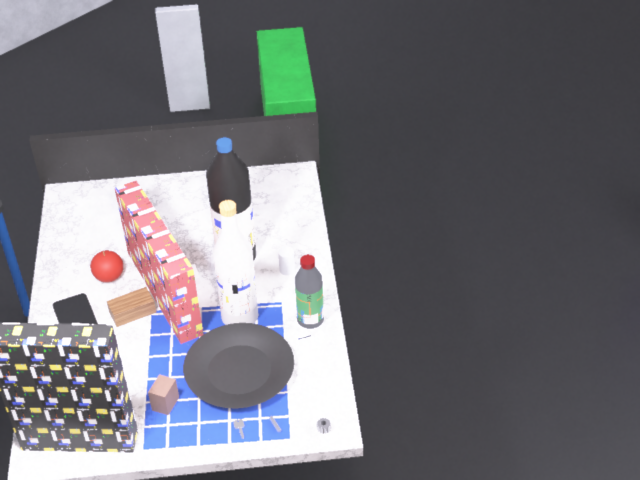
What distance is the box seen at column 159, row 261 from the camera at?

2.02 metres

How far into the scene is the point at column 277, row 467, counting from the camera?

2.93 metres

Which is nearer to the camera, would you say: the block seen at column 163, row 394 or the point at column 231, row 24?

The block seen at column 163, row 394

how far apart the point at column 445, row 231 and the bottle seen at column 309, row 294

1.61 metres

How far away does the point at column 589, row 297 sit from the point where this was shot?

3.37 metres

